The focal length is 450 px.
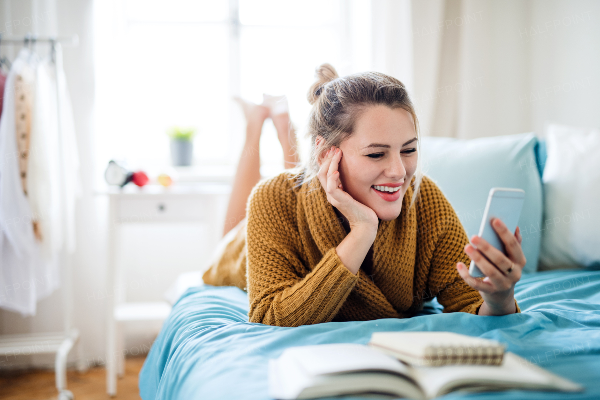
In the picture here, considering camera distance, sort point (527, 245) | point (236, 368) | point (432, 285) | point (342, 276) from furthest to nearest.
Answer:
point (527, 245)
point (432, 285)
point (342, 276)
point (236, 368)

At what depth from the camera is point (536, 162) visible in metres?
1.56

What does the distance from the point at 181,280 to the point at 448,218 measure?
106 centimetres

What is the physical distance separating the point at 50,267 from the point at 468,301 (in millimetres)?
1505

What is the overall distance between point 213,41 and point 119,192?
1.13 metres

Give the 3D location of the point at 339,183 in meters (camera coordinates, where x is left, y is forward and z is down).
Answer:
(-0.09, 0.98, -0.04)

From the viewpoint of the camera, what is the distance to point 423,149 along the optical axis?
1684 mm

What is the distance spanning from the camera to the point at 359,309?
105 cm

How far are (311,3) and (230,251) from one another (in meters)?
1.78

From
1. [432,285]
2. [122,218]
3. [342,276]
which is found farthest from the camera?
[122,218]

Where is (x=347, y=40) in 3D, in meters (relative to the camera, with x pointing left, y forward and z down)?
(-0.27, 2.56, -0.91)

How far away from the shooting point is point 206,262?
2078 millimetres

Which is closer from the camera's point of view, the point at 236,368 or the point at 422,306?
the point at 236,368

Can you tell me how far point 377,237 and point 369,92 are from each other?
32 centimetres

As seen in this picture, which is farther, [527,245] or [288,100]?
[288,100]

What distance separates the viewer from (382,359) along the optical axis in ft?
1.88

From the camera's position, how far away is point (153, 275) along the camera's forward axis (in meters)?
2.36

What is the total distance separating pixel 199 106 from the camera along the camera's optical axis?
8.52 ft

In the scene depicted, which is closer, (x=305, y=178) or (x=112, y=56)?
(x=305, y=178)

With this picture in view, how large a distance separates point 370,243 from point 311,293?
0.16 meters

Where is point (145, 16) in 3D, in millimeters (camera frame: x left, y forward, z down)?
(864, 2518, -1028)

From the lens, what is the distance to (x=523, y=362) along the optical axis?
61cm

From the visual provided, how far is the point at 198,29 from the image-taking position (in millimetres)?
2551
